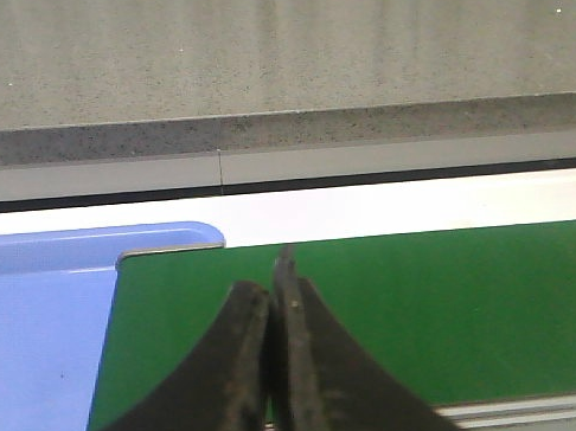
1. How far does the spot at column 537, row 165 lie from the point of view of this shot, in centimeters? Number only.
64.7
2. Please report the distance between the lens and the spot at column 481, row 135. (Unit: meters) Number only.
0.609
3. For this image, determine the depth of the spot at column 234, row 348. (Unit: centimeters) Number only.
8.9
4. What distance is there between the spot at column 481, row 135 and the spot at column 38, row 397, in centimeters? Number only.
47.3
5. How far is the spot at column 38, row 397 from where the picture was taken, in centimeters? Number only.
41.2
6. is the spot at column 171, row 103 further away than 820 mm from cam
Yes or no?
no
